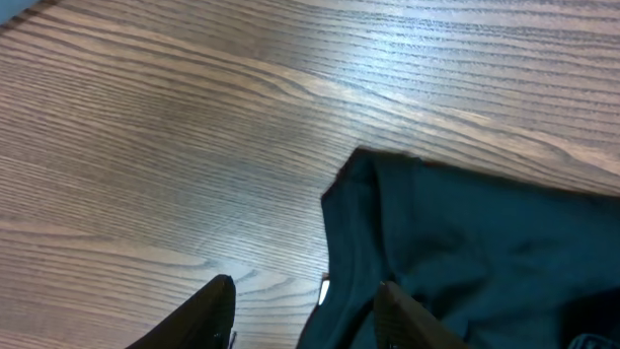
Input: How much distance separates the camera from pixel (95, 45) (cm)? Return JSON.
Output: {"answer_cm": 21.6}
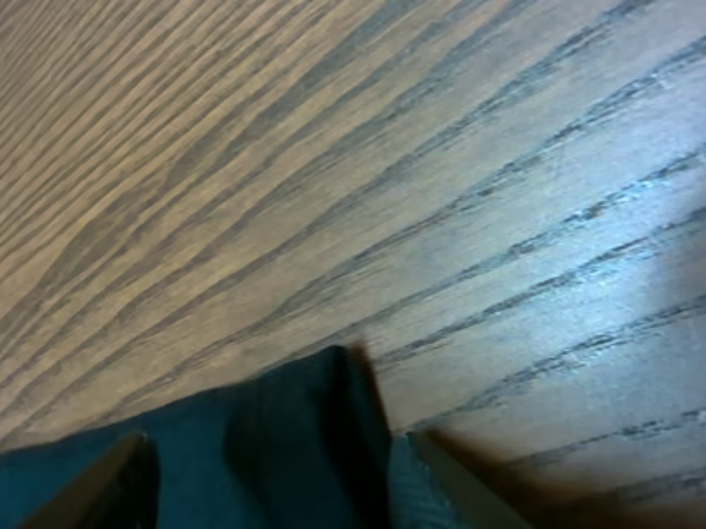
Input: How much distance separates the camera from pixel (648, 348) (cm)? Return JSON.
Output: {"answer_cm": 8.5}
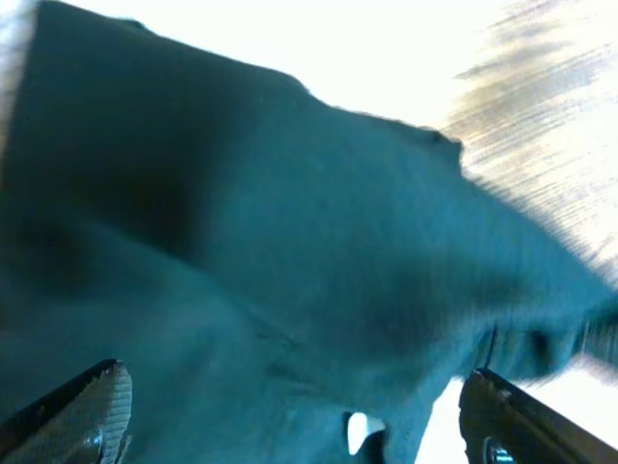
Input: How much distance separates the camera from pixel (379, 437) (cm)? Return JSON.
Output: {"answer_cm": 24.0}
